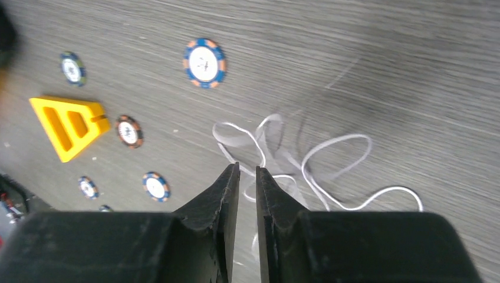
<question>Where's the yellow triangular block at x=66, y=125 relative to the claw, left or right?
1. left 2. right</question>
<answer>1</answer>
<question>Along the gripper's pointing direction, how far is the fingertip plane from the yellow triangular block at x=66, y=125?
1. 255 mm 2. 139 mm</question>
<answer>2</answer>
